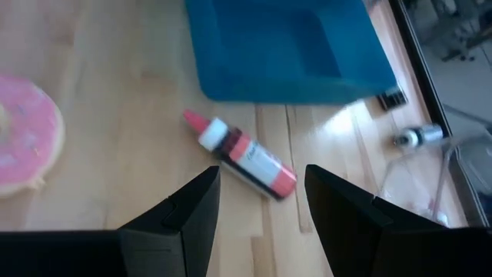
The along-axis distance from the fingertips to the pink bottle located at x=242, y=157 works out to 97 mm.
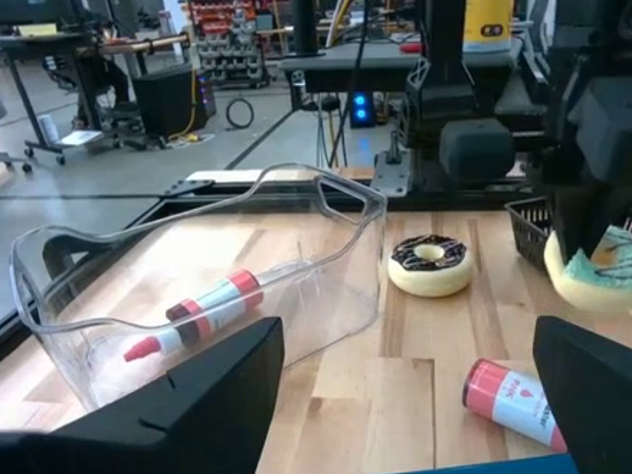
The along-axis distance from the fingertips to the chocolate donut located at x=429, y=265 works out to 303 mm.
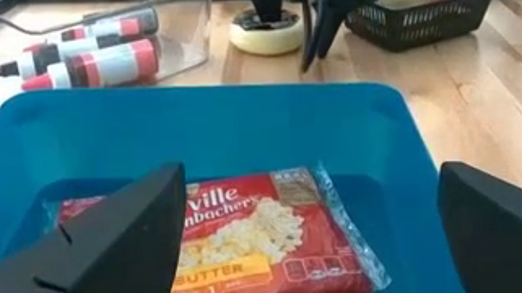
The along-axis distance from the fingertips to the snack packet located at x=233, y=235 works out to 149 mm.
